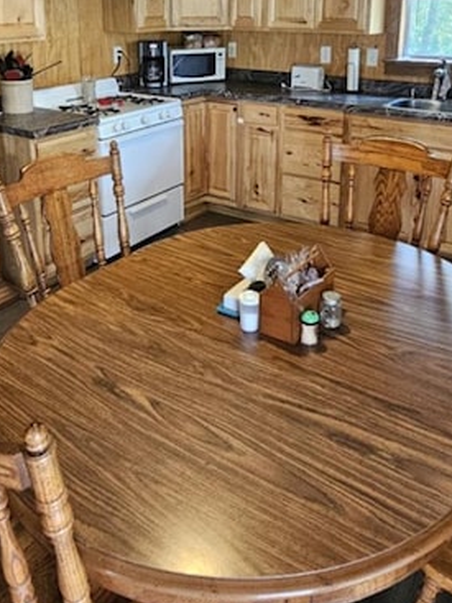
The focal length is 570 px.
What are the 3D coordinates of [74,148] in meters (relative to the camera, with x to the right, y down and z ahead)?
(-0.85, -0.87, 3.04)

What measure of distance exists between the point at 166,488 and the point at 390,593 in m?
1.06

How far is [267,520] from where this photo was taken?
40.6 inches

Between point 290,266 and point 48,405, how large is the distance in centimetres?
65

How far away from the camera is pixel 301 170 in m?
3.78

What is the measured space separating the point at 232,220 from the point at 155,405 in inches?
122

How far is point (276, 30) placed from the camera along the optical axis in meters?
3.80

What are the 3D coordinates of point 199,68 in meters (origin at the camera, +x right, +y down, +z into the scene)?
(-0.21, -1.83, 4.12)

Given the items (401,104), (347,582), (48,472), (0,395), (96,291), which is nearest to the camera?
(48,472)

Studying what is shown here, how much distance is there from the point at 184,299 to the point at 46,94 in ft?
7.95

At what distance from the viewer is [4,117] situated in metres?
3.10

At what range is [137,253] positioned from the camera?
1899 millimetres

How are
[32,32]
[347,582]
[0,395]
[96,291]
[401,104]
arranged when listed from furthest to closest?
[401,104]
[32,32]
[96,291]
[0,395]
[347,582]

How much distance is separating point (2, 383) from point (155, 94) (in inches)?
117

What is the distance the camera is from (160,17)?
12.1 feet

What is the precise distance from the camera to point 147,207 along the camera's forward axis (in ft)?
11.9

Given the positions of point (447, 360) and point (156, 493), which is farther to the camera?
point (447, 360)

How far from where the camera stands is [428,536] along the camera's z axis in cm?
102

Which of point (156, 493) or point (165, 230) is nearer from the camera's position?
point (156, 493)

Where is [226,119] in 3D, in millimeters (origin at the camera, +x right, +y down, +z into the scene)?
(-2, -1351, 3959)

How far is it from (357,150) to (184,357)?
1140 mm

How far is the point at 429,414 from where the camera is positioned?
4.07ft

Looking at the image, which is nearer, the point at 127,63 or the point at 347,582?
the point at 347,582
